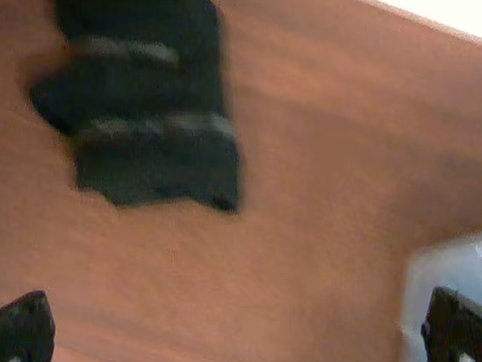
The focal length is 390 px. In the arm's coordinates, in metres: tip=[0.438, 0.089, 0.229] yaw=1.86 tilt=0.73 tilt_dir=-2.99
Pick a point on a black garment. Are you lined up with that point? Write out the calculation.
Black garment: pixel (131, 101)
Going straight down, the gripper lands at: (205, 286)
Offset right in the picture ≈ -0.066 m
Offset up in the picture ≈ 0.144 m
Picture right, in the arm's axes = (cos(yaw), sin(yaw)) = (cos(1.86), sin(1.86)) = (-0.285, 0.958)
Picture up, in the arm's axes = (-sin(yaw), cos(yaw)) = (-0.958, -0.285)
Move = offset right × picture right + offset up × picture up = -0.066 × (-0.285, 0.958) + 0.144 × (-0.958, -0.285) = (-0.119, -0.104) m
Goal = tip + move = (0.438, 0.089) + (-0.119, -0.104) = (0.319, -0.015) m
Length of the move = √((-0.119)² + (-0.104)²) = 0.158 m
Lined up (within 0.02 m)? 0.158 ≥ 0.02, so no
